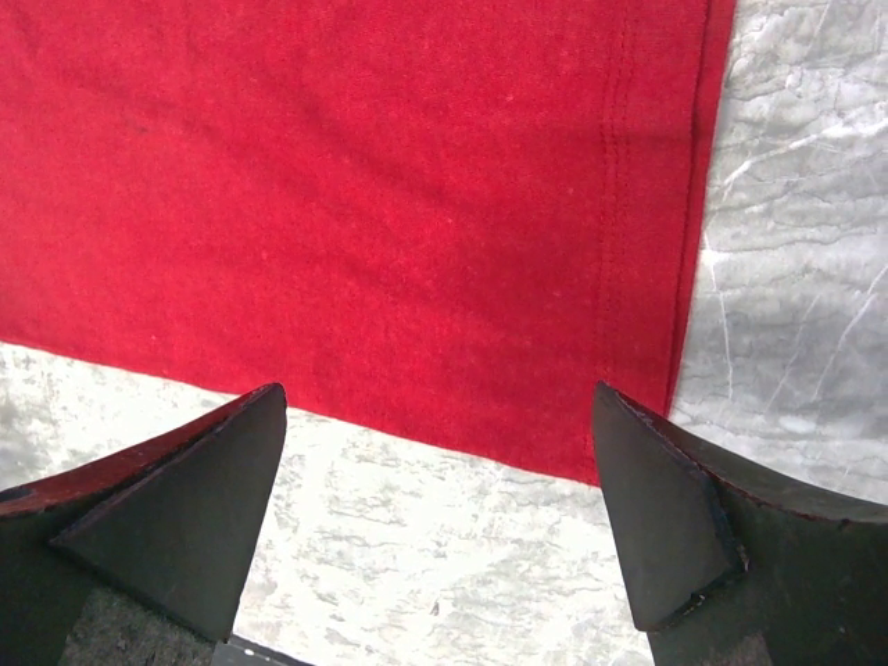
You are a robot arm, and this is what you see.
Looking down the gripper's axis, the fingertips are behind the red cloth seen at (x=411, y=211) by 8cm.
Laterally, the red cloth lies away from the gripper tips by 1cm left.
